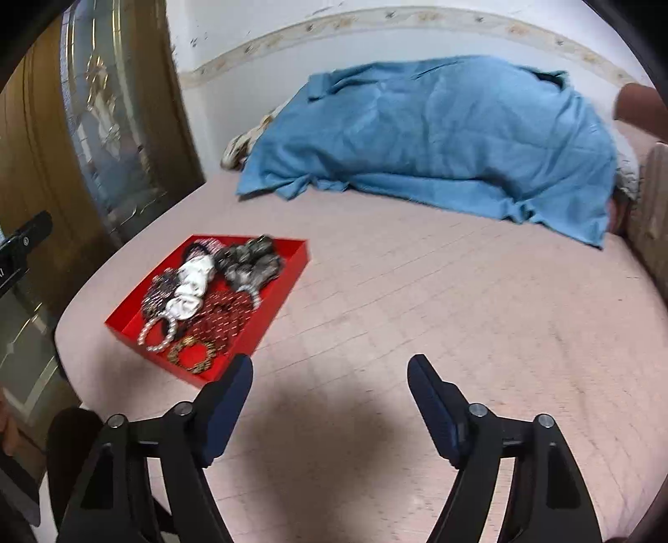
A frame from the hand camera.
the bed at (x=418, y=301) or the point at (x=185, y=389) farther away: the bed at (x=418, y=301)
depth of the point at (x=206, y=261): 30.5cm
the point at (x=515, y=234) observed depth: 37.7cm
depth of the point at (x=117, y=283): 41.3cm
the point at (x=179, y=95) vs the point at (x=475, y=156) nearer: the point at (x=475, y=156)
lens-to-point at (x=521, y=269) distance: 30.9cm
3D distance between the point at (x=185, y=389) and the point at (x=475, y=156): 63.1cm
spatial distance the point at (x=117, y=283) to the bed at (x=418, y=301): 58.1cm
